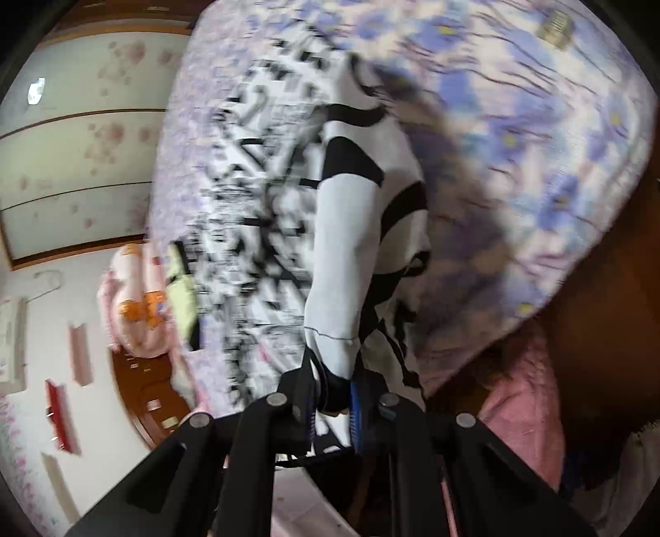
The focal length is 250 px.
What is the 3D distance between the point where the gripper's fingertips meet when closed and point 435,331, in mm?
136

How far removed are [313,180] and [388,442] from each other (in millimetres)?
267

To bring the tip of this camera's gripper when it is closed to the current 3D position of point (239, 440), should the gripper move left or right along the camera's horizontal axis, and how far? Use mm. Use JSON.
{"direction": "left", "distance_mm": 26}

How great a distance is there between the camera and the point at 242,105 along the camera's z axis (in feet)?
1.127

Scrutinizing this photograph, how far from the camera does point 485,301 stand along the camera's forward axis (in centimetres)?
19.3

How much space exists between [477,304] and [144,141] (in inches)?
98.96

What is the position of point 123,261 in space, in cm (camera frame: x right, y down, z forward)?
(-127.9, -13.3, 117.0)

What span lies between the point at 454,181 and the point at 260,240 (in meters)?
0.263

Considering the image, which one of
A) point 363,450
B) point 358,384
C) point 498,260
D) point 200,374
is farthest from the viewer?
point 200,374

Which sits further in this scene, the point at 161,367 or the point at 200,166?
the point at 161,367

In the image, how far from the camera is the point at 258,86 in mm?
300

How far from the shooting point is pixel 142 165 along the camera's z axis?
1.636 meters

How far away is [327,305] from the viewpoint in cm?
10.0

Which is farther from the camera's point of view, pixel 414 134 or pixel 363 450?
pixel 414 134

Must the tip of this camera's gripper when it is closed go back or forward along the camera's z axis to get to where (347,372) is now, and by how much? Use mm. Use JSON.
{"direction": "back", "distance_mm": 31}

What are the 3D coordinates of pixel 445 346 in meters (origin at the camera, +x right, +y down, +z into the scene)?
(0.110, 0.061, 0.223)

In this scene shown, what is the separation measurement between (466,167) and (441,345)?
16.4cm

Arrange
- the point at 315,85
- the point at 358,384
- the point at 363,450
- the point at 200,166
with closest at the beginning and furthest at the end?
the point at 363,450, the point at 358,384, the point at 315,85, the point at 200,166

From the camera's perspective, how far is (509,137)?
0.467 feet

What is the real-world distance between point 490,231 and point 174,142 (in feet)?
3.855

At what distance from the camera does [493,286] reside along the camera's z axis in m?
0.186

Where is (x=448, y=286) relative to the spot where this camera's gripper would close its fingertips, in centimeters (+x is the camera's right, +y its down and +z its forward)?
(10.3, -3.4, 8.0)

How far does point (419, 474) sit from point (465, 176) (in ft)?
0.694

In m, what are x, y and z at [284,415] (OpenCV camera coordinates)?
(-0.016, 0.043, 0.074)

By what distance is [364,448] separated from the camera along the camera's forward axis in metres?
0.062

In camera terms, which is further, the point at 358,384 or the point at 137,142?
the point at 137,142

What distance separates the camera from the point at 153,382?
125.1 cm
